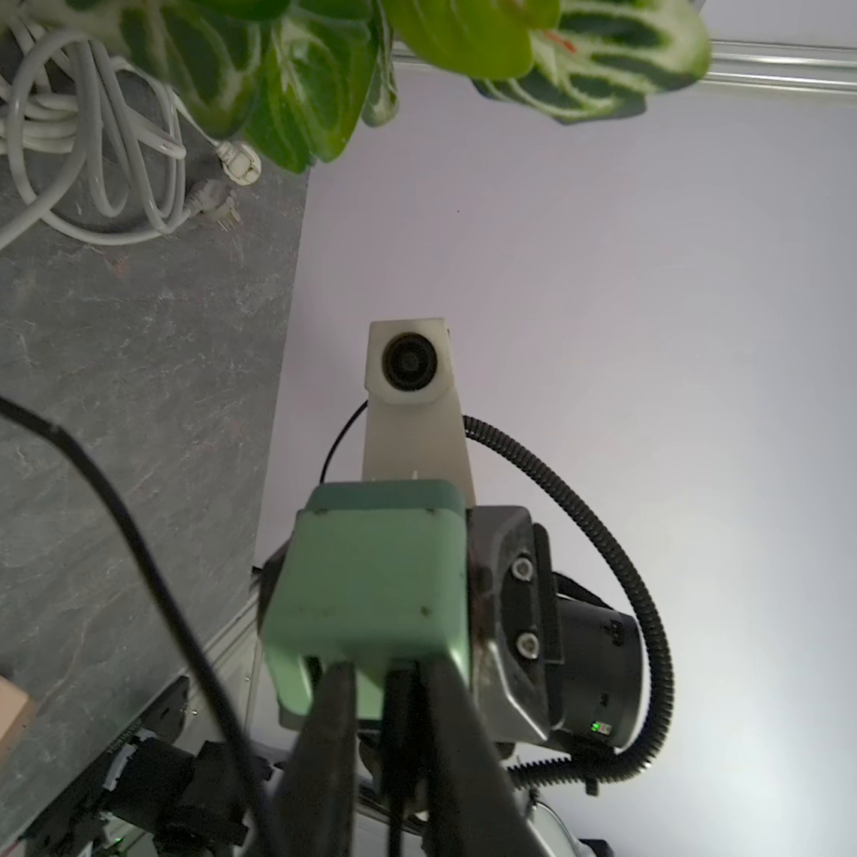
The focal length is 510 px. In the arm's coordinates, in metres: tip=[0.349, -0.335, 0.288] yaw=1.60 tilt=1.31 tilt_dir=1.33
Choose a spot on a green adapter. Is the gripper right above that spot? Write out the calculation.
Green adapter: pixel (369, 571)
Where the gripper would land: (378, 686)
Offset right in the picture ≈ 0.014 m
Offset up in the picture ≈ 0.013 m
Picture right, in the arm's axes = (cos(yaw), sin(yaw)) = (cos(1.60), sin(1.60)) = (-0.029, 1.000)
Picture up, in the arm's axes = (-sin(yaw), cos(yaw)) = (-1.000, -0.029)
Move = offset right · picture right + offset up · picture up = 0.014 · (-0.029, 1.000) + 0.013 · (-1.000, -0.029) = (-0.013, 0.014) m
Goal = tip + move = (0.349, -0.335) + (-0.013, 0.014) = (0.336, -0.321) m
Length of the move = √((-0.013)² + 0.014²) = 0.019 m
Lined up (within 0.02 m)? 0.019 < 0.02, so yes
